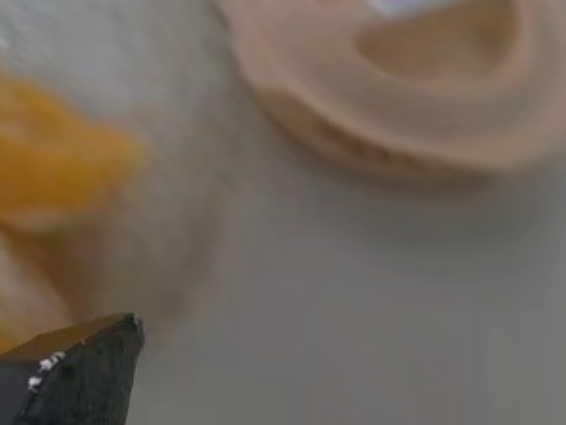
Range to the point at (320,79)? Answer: ~23.7 centimetres
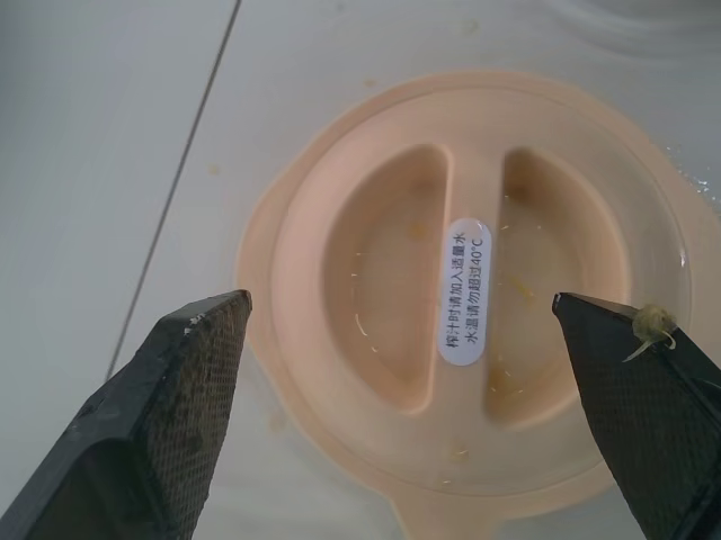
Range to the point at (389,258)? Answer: ~14.0 centimetres
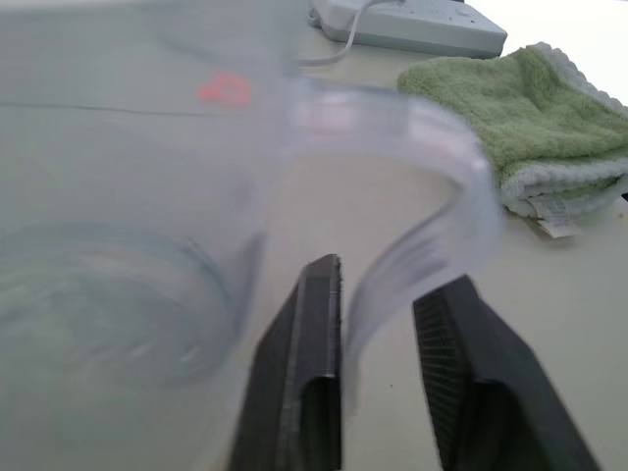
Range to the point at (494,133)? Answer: ~21.1 centimetres
